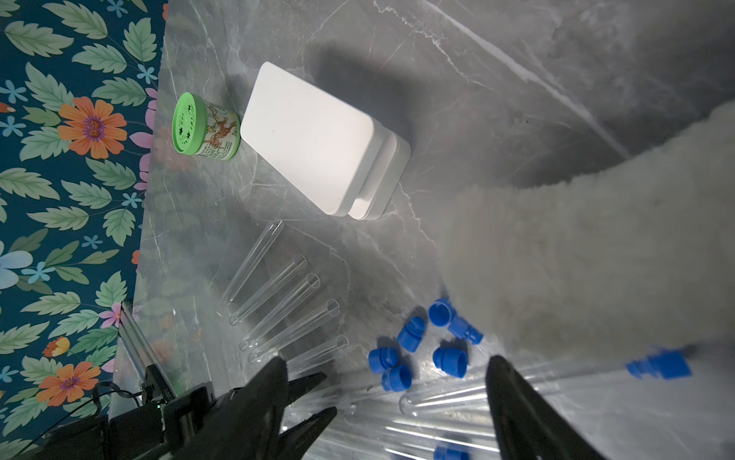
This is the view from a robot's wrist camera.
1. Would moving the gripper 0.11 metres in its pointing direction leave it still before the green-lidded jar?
Yep.
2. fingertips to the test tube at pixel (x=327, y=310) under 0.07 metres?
Nope.
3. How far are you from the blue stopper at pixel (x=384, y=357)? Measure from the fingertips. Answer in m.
0.109
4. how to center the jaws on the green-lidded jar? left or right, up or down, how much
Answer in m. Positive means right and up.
[-0.204, 0.050]
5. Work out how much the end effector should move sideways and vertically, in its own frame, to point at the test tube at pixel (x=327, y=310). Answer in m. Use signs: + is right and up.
[-0.050, -0.088]
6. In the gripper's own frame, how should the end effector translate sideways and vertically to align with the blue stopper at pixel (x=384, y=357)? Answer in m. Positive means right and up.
[0.003, -0.083]
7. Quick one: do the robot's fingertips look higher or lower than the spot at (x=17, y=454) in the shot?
Higher.
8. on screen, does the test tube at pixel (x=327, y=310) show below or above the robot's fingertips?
Above.
